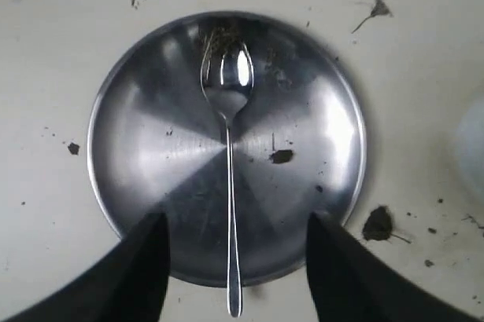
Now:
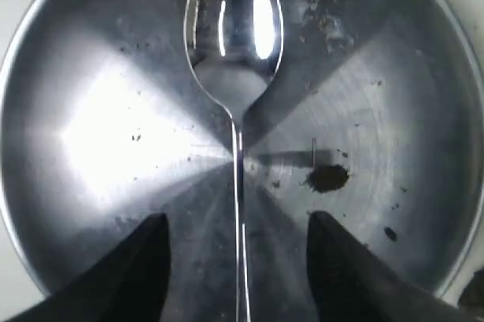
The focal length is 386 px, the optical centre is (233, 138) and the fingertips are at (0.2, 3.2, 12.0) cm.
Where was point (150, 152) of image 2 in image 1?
[177, 142]
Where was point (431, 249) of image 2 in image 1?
[339, 196]
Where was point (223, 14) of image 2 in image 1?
[222, 65]
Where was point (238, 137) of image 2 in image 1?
[229, 132]
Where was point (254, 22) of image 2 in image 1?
[238, 68]
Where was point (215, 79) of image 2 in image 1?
[217, 97]
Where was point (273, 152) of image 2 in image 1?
[249, 142]
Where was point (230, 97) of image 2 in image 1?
[225, 107]
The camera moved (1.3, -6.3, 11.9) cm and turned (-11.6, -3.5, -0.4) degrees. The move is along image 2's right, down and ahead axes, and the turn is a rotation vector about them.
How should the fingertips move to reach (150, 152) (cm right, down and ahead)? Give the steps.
Same point in image 1: (177, 142)
Lens distortion: small
Without the rotation = (177, 142) rotated by (11.6, 3.5, 0.4) degrees = (200, 63)
Disparity in y = 63 - 152 = -89 px
Pixels from centre = 63 - 138 = -75 px
Depth = (focal length · move down - pixels from centre · move ahead) / disparity = (386 · (-6.3) - (-75) · 11.9) / (-89) = (-2431.8 - (-892.5)) / (-89) = -1539.3 / (-89) = 17.3 cm
Right of the camera = (x - centre x) · depth / focal length = (150 - 233) · 17.3 / 386 = -3.7 cm
Down from the camera = (y - centre y) · depth / focal length = (152 - 138) · 17.3 / 386 = 0.6 cm
From the fingertips = (right, down, depth) - fingertips = (-3.7, 0.6, 17.3) - (0.2, 3.2, 12.0) = (-3.9, -2.6, 5.3) cm
Between the fingers? no
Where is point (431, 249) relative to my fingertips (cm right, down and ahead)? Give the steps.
Same point in image 1: (339, 196)
Lens distortion: small
Without the rotation = (339, 196) rotated by (11.6, 3.5, 0.4) degrees = (364, 119)
Disparity in y = 119 - 249 = -130 px
Pixels from centre = 119 - 138 = -19 px
Depth = (focal length · move down - pixels from centre · move ahead) / disparity = (386 · (-6.3) - (-19) · 11.9) / (-130) = (-2431.8 - (-226.1)) / (-130) = -2205.7 / (-130) = 17.0 cm
Right of the camera = (x - centre x) · depth / focal length = (431 - 233) · 17.0 / 386 = 8.7 cm
Down from the camera = (y - centre y) · depth / focal length = (249 - 138) · 17.0 / 386 = 4.9 cm
From the fingertips = (right, down, depth) - fingertips = (8.7, 4.9, 17.0) - (0.2, 3.2, 12.0) = (8.5, 1.7, 5.0) cm
Between the fingers? no
